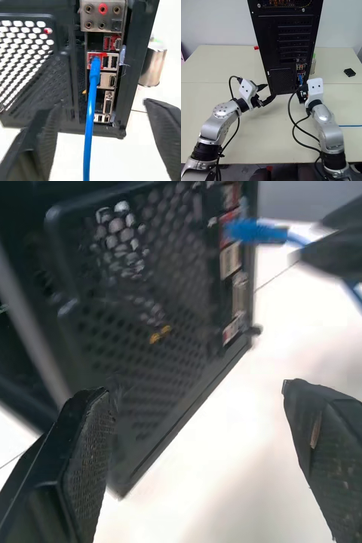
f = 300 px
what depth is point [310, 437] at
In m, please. It's roughly 0.081 meters from the lens.
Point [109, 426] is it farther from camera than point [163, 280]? no
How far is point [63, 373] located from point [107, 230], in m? That's roughly 0.065 meters.
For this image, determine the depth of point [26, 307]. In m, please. About 0.109 meters from the camera.
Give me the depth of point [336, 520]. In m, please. It's 0.071 meters away.
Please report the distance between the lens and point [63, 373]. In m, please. 0.128 meters or so.
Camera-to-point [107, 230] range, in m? Close to 0.128 meters.
